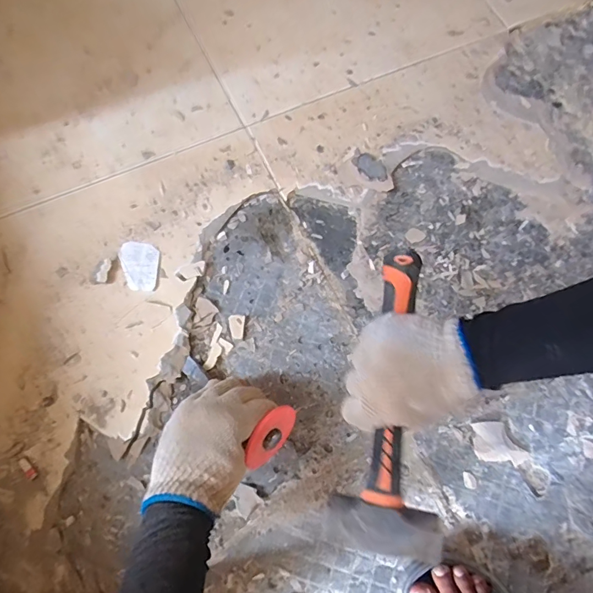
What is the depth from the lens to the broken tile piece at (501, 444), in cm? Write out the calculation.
Edge pixels: (477, 422), (516, 467)
Physical span across the line of sight ≈ 7.3 cm
Span in pixels = √((516 − 477)² + (467 − 422)²) = 60 px
Focal length ≈ 430 px
Distance from the camera = focal length × physical span ÷ span in pixels = 430 × 7.3 ÷ 60 = 52.3 cm
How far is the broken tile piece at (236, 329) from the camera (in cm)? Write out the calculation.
Edge pixels: (236, 314), (236, 340)
Physical span across the line of sight ≈ 3.4 cm
Span in pixels = 340 − 314 = 26 px
Distance from the camera = focal length × physical span ÷ span in pixels = 430 × 3.4 ÷ 26 = 56.2 cm
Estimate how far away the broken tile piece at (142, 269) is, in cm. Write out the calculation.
Edge pixels: (139, 242), (139, 291)
Physical span across the line of sight ≈ 6.6 cm
Span in pixels = 291 − 242 = 49 px
Distance from the camera = focal length × physical span ÷ span in pixels = 430 × 6.6 ÷ 49 = 57.9 cm
